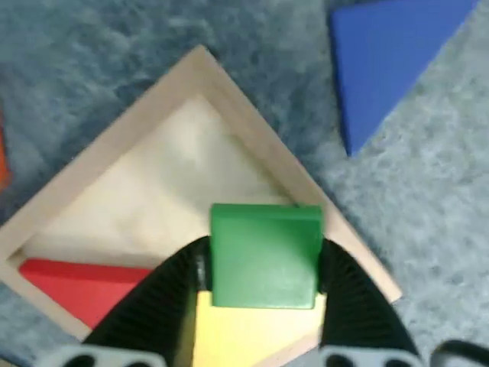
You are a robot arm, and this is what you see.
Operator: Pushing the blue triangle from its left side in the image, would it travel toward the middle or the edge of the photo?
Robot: The edge
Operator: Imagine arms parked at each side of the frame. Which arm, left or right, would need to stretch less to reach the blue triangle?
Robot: Right
